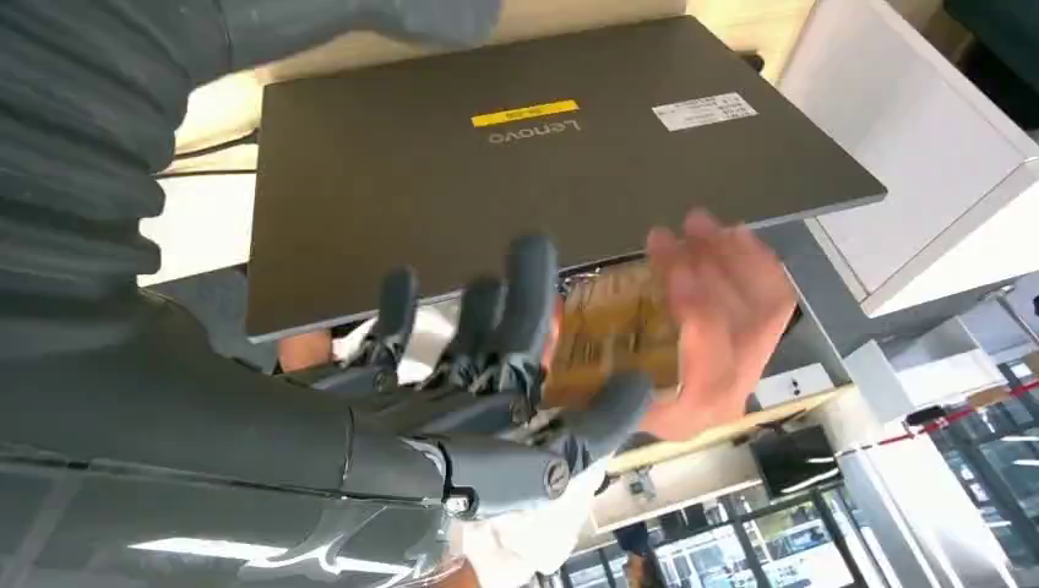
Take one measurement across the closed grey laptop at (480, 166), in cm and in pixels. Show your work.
True size: about 36.5 cm
Endpoints: (253, 214), (791, 103)
Size in pixels = sqrt((791 - 253)^2 + (214 - 103)^2) = 549 px
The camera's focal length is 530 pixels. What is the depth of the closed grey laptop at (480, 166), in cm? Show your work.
Distance from the camera = focal length * true size / size in pixels = 530 * 36.5 / 549 = 35.2 cm
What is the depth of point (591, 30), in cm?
44.9
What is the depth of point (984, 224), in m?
0.41
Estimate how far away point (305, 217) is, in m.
0.32
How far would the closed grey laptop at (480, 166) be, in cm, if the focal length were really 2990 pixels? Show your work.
Distance from the camera = focal length * true size / size in pixels = 2990 * 36.5 / 549 = 198.8 cm
